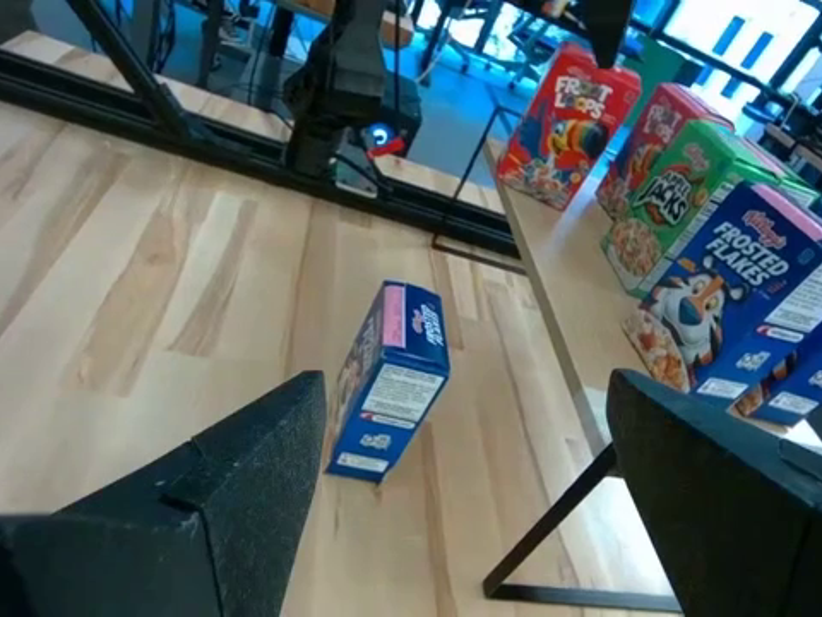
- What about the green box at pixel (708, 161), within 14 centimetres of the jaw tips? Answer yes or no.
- no
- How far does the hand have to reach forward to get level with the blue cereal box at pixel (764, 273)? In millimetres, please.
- 185 millimetres
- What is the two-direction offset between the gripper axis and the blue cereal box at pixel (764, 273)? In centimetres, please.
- right 16.9 centimetres, then down 3.2 centimetres
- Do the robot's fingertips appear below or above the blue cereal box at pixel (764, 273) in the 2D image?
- below
